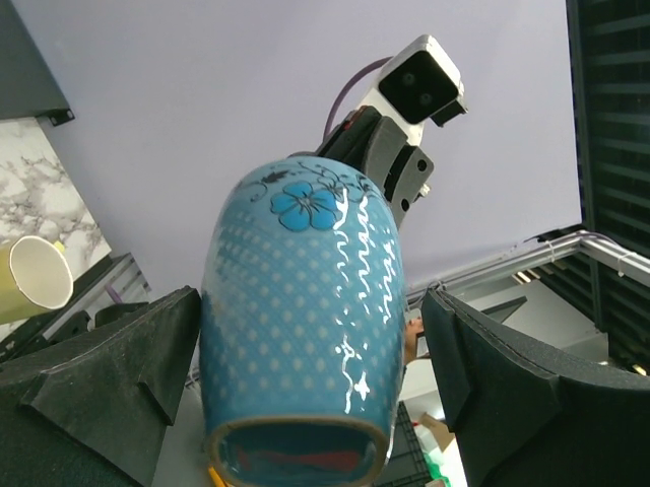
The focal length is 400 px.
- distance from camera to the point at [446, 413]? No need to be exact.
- 5 in
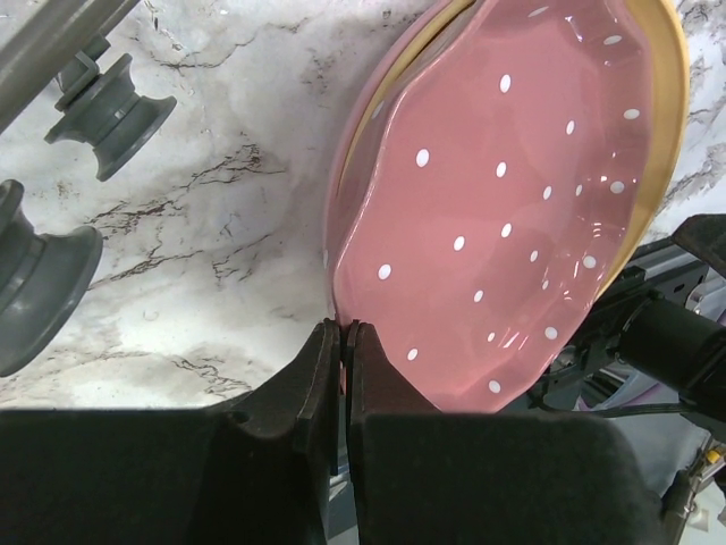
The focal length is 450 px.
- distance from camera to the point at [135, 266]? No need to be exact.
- 7 in
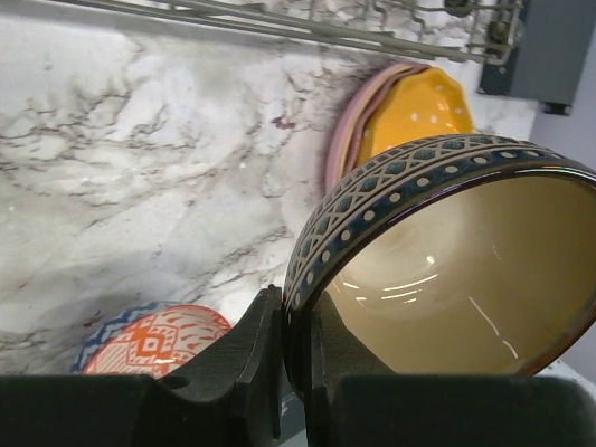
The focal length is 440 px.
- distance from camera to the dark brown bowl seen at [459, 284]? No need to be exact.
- 7 in
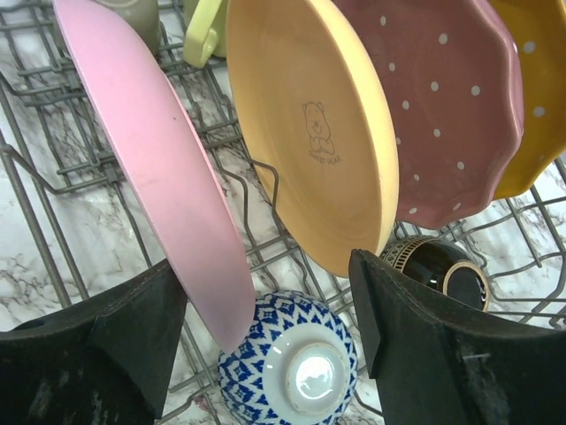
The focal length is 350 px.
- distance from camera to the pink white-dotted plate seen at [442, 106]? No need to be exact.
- 10 in
